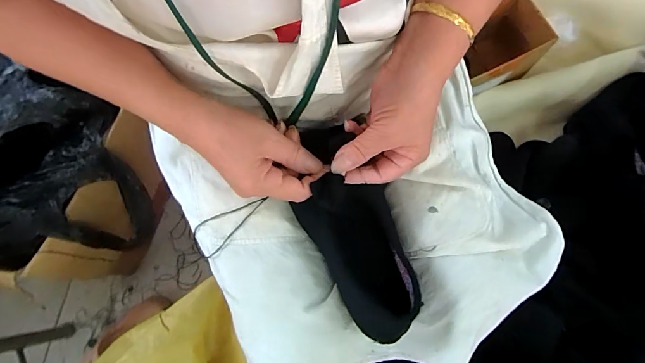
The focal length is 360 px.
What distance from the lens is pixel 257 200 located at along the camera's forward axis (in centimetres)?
36.9

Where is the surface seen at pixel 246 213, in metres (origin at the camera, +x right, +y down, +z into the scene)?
(-0.074, 0.032, 0.368)

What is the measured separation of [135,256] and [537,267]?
817mm

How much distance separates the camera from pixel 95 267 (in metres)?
0.665

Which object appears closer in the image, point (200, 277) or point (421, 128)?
point (421, 128)

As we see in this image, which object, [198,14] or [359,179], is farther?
[359,179]

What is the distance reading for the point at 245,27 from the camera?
0.249 metres

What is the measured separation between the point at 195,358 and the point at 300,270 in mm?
329

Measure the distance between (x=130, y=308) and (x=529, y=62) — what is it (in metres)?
1.006

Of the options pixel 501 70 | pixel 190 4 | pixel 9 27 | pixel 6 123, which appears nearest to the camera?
pixel 190 4

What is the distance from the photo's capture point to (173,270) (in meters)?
0.831

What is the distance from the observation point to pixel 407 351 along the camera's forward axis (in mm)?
402

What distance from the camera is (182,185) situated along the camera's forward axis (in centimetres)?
40.9

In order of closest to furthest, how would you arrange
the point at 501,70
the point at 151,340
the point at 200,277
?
the point at 151,340 < the point at 501,70 < the point at 200,277

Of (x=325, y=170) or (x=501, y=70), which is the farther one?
(x=501, y=70)

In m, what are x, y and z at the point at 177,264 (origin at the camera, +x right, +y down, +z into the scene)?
(-0.321, 0.187, 0.834)

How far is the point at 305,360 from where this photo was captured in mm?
342

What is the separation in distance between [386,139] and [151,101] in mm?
196

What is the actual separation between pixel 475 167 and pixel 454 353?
19.3cm

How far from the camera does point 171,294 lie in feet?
2.672

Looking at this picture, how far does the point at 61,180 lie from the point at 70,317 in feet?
1.399

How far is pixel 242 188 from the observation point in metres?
0.315

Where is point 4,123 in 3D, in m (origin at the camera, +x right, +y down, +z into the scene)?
(-0.479, -0.087, 0.593)
